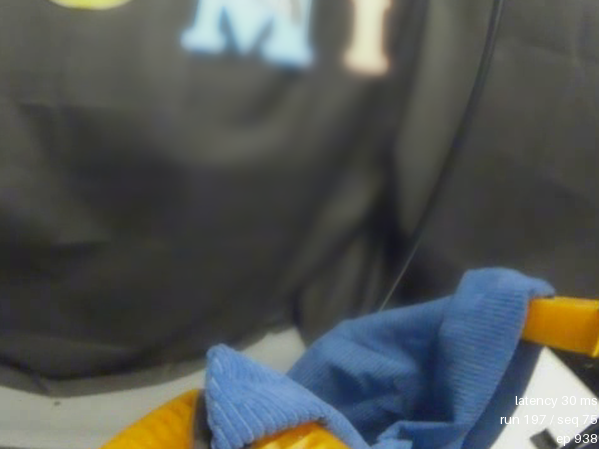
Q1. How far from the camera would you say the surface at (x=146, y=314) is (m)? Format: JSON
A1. {"value_m": 1.143}

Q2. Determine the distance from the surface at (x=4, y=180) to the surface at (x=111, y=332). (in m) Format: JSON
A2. {"value_m": 0.638}

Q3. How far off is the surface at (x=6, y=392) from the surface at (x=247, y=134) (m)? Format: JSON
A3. {"value_m": 1.236}

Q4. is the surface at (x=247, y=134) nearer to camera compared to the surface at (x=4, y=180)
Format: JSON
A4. {"value": false}

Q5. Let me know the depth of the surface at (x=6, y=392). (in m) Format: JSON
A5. {"value_m": 0.975}

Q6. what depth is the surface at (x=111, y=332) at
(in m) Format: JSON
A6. {"value_m": 1.114}

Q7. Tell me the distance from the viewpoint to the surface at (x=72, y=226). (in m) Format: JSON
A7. {"value_m": 0.874}

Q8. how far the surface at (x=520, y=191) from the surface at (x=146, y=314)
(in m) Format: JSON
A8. {"value_m": 1.206}

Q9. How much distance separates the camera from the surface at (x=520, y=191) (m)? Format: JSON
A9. {"value_m": 1.091}

